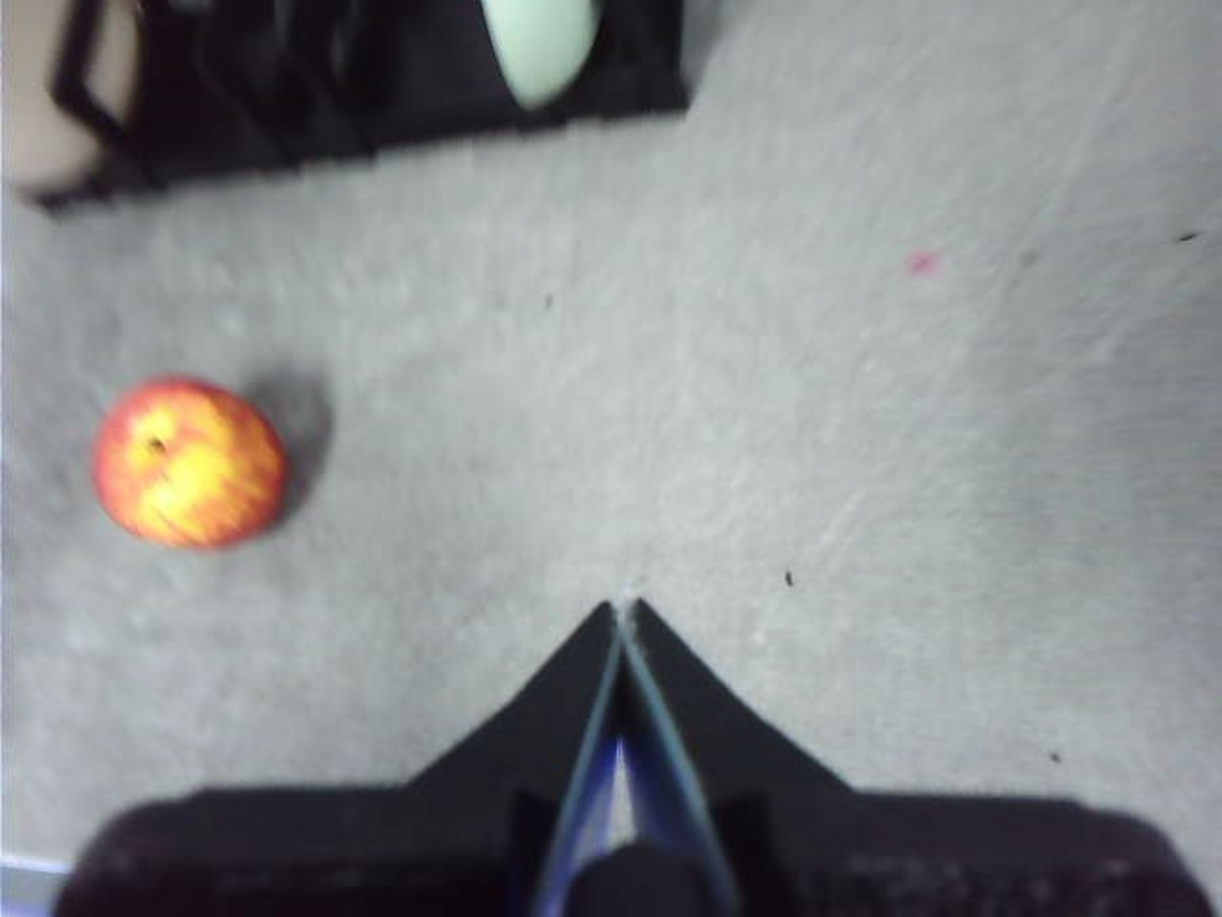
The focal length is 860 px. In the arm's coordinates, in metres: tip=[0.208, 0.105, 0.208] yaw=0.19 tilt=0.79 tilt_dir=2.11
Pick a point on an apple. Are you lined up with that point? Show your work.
Apple: pixel (188, 465)
Spot straight below the gripper: (800, 711)
Error right in the picture: about -0.235 m
Error up in the picture: about 0.097 m
Picture right, in the arm's axes = (cos(yaw), sin(yaw)) = (cos(0.19), sin(0.19)) = (0.982, 0.189)
Picture up, in the arm's axes = (-sin(yaw), cos(yaw)) = (-0.189, 0.982)
Move = error right * picture right + error up * picture up = -0.235 * (0.982, 0.189) + 0.097 * (-0.189, 0.982) = (-0.249, 0.051) m
Target = tip + move = (0.208, 0.105) + (-0.249, 0.051) = (-0.041, 0.156) m
Length of the move = sqrt((-0.249)^2 + 0.051^2) = 0.254 m
Lined up (within 0.02 m)? 0.254 >= 0.02, so no
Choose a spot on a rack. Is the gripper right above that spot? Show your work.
Rack: pixel (363, 86)
Spot straight below the gripper: (800, 711)
Error right in the picture: about -0.198 m
Error up in the picture: about 0.310 m
Picture right, in the arm's axes = (cos(yaw), sin(yaw)) = (cos(0.19), sin(0.19)) = (0.982, 0.189)
Picture up, in the arm's axes = (-sin(yaw), cos(yaw)) = (-0.189, 0.982)
Move = error right * picture right + error up * picture up = -0.198 * (0.982, 0.189) + 0.310 * (-0.189, 0.982) = (-0.253, 0.267) m
Target = tip + move = (0.208, 0.105) + (-0.253, 0.267) = (-0.045, 0.372) m
Length of the move = sqrt((-0.253)^2 + 0.267^2) = 0.368 m
Lined up (within 0.02 m)? 0.368 >= 0.02, so no
